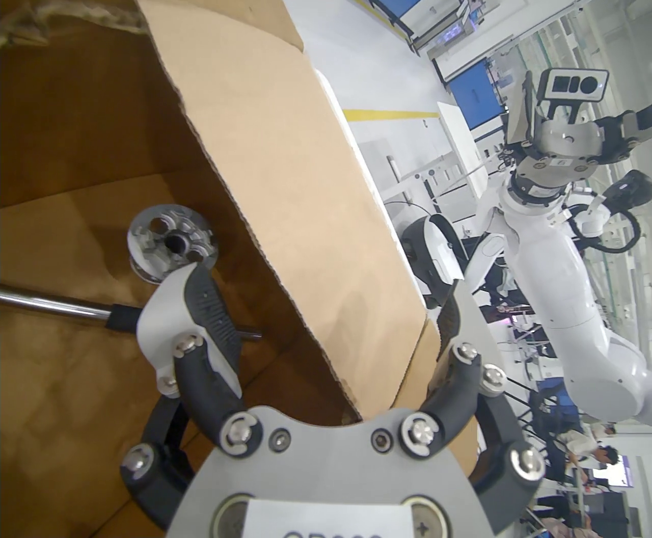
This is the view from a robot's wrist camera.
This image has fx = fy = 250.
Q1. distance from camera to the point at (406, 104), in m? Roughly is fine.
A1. 2.91 m from the camera.

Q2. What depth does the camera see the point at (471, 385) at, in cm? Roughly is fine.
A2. It's roughly 7 cm from the lens.

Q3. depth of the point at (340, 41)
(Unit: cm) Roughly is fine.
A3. Close to 205 cm.

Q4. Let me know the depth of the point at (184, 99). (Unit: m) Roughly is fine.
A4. Around 0.09 m.

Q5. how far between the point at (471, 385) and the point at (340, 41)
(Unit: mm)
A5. Best guess: 2843 mm.

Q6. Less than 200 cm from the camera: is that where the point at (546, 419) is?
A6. no

